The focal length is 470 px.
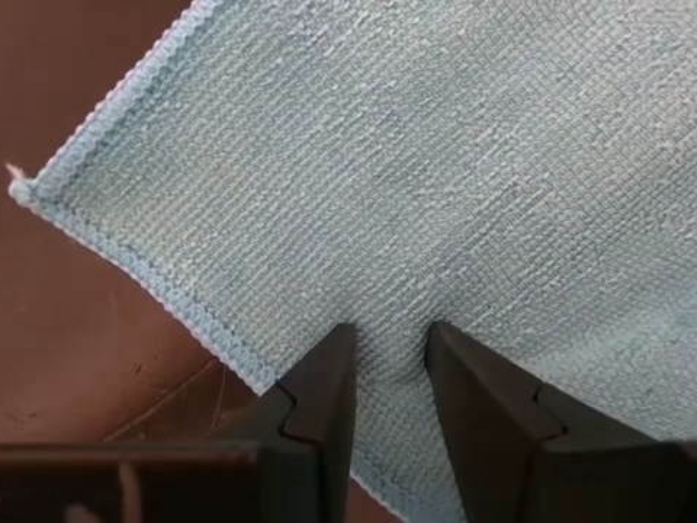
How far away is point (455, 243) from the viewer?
0.111 metres

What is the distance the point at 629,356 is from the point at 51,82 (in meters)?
0.147

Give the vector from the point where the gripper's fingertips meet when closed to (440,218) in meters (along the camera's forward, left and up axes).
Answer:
(0.002, -0.010, 0.030)

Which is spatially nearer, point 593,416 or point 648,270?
point 593,416

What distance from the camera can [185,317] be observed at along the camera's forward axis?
10.7 cm

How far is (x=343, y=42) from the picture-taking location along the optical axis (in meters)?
0.105

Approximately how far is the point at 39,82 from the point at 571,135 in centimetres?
12.0

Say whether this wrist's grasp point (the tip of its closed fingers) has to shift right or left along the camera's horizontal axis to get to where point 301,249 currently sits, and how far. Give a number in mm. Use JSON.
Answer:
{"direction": "left", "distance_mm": 22}

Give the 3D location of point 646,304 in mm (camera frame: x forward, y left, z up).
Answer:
(114, -73, -11)

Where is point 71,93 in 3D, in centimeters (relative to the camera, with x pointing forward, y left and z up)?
(10.2, 6.0, 3.6)

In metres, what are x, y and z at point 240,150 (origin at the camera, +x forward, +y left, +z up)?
(0.107, 0.025, 0.025)

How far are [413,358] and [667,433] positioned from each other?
0.207 ft

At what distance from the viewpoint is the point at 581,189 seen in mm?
111

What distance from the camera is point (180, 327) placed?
0.355 ft

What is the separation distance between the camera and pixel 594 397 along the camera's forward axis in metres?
0.111

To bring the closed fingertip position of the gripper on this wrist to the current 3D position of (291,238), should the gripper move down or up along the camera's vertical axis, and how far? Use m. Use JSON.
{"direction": "up", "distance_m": 0.025}

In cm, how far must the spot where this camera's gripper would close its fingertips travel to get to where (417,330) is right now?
0.7

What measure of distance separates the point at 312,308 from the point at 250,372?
0.80 inches

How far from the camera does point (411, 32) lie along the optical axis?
4.10 inches

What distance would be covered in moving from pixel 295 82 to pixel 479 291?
0.065 meters

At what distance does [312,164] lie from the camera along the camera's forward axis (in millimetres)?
108

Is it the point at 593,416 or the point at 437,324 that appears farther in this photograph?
the point at 437,324

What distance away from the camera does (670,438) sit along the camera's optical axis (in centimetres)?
11.0

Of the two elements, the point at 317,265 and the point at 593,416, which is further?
the point at 317,265
